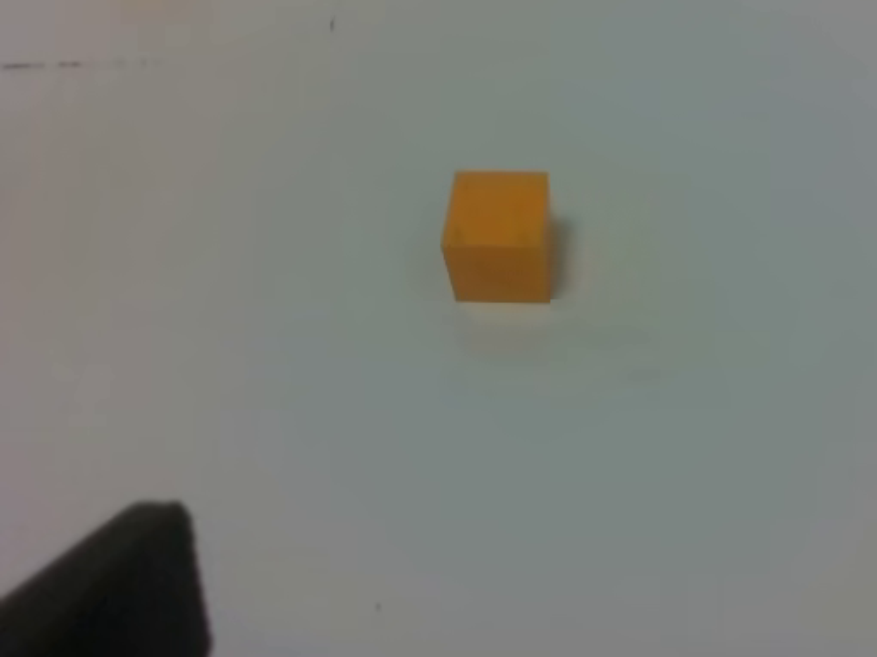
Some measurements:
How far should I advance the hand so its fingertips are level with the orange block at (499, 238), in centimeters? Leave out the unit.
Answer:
28.5
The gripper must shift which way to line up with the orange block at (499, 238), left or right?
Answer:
left
